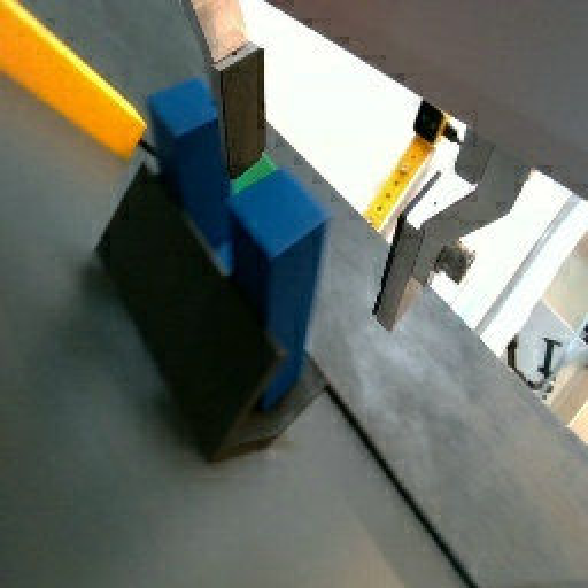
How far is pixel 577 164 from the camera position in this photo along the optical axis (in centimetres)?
6.1

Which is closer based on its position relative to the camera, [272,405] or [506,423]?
[272,405]

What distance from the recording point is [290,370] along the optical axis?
204mm

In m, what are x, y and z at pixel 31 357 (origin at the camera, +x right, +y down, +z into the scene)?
(-0.087, 0.015, 0.121)

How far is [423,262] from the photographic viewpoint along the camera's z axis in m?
0.108

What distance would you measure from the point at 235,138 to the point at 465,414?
13.63 inches

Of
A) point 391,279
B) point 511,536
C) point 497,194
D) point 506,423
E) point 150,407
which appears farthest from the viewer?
point 506,423

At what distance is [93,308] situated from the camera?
16.6cm

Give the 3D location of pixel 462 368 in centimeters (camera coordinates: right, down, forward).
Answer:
(20.2, 6.2, 41.2)

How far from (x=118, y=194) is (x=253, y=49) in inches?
7.96

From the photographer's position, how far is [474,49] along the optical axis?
6.4cm

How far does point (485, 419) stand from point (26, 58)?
49.7 centimetres

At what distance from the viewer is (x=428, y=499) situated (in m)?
0.330

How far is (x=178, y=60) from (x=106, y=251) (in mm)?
442

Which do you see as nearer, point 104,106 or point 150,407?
point 150,407

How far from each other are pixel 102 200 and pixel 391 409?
0.988 ft

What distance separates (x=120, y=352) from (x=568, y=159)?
0.162m

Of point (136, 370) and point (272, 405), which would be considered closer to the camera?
point (136, 370)

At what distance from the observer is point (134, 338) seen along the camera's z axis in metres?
0.176

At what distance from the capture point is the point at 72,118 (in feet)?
1.082

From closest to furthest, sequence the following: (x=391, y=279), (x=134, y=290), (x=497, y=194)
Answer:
(x=497, y=194)
(x=391, y=279)
(x=134, y=290)

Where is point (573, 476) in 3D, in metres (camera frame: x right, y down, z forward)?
(0.292, 0.138, 0.364)

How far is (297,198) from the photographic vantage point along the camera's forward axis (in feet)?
0.487
